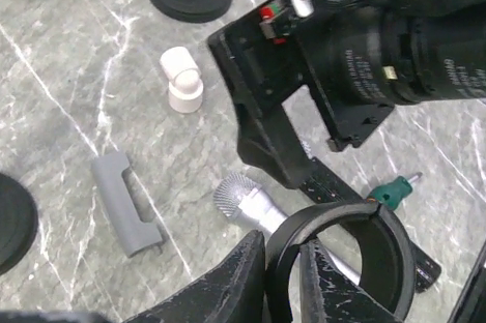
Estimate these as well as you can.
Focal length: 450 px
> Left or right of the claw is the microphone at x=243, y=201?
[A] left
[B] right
A
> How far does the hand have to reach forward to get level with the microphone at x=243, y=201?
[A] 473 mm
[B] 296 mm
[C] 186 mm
C
